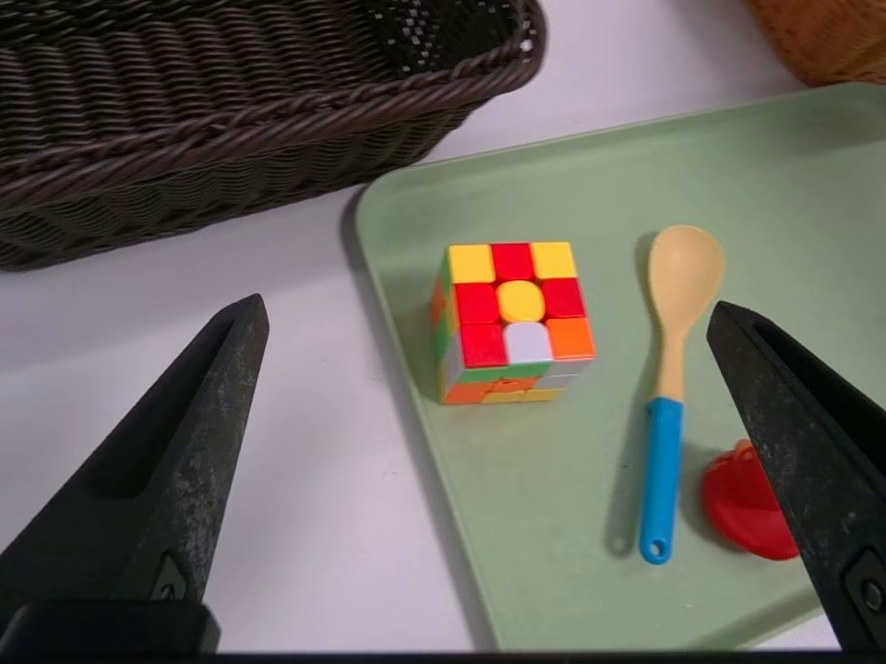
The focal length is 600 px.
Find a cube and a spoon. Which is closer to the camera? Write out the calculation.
Cube: pixel (512, 335), depth ≈ 23.8 cm
Spoon: pixel (685, 270), depth ≈ 32.1 cm
Depths: 23.8 < 32.1
Answer: cube
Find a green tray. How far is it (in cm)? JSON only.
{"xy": [878, 264], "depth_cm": 35.4}
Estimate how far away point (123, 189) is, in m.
0.224
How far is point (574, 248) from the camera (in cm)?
32.6
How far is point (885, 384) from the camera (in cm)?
32.2
